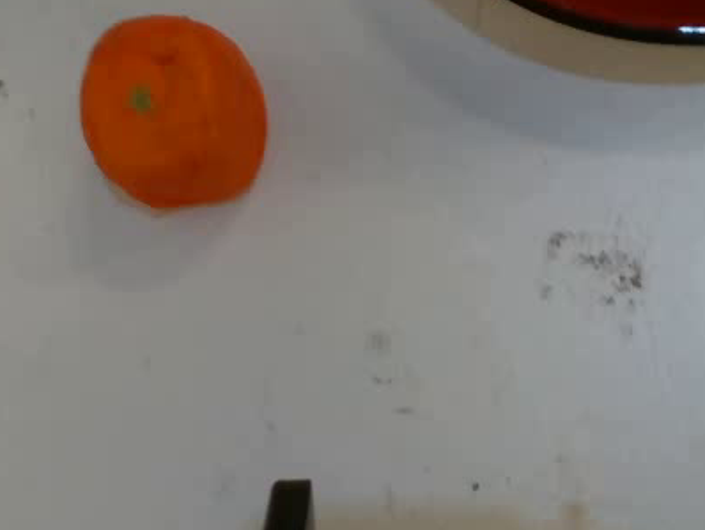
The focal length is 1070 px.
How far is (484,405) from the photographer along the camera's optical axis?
374 millimetres

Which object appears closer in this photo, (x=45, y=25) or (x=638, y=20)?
(x=638, y=20)

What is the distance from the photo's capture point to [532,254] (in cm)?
37.7

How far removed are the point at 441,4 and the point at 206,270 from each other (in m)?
0.13

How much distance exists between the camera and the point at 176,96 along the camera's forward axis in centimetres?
34.7

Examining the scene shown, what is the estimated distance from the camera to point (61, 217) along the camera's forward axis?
1.341 ft

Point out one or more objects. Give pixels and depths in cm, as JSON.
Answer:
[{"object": "fruit", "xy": [174, 110], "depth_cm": 34.7}]

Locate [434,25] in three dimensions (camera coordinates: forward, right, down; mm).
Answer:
(392, 30, -86)

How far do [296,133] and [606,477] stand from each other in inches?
6.49

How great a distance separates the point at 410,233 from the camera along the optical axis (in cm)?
38.5

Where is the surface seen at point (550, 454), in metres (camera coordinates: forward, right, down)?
(0.368, 0.068, 0.066)

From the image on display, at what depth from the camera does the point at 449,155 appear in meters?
0.39

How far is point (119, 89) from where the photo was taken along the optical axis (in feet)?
1.15

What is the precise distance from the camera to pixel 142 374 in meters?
0.40

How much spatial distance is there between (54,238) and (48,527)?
10.8 centimetres
